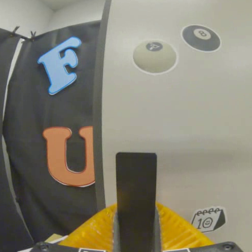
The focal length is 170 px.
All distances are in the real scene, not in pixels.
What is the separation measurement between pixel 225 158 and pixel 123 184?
0.355ft

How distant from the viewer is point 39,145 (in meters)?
0.774

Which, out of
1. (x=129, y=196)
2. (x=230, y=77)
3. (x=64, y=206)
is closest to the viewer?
(x=129, y=196)

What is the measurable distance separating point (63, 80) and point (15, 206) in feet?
2.873

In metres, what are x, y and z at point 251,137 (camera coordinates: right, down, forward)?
(0.134, 0.010, 0.144)

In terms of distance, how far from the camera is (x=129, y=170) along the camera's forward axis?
0.121 m

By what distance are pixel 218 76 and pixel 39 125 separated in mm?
838

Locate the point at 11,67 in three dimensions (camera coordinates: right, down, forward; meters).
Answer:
(-0.759, -0.475, 0.866)

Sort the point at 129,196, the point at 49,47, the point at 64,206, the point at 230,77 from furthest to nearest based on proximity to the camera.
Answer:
the point at 49,47 > the point at 64,206 > the point at 230,77 > the point at 129,196

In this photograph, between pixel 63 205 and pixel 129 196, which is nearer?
pixel 129 196

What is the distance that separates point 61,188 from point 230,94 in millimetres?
811

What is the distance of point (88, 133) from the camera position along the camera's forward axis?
2.402 feet

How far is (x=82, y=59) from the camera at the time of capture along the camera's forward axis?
0.792 meters

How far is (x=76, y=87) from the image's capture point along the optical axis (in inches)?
30.65

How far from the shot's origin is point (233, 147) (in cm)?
14.7

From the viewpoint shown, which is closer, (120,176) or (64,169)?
(120,176)

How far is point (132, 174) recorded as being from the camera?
0.397 ft

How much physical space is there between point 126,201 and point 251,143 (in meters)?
0.145

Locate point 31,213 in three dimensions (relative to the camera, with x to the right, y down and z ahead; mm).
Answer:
(-569, 562, 752)

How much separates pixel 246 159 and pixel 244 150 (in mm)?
11

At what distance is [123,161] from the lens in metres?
0.122

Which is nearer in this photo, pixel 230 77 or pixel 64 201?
pixel 230 77

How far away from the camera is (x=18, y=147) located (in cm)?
79.1
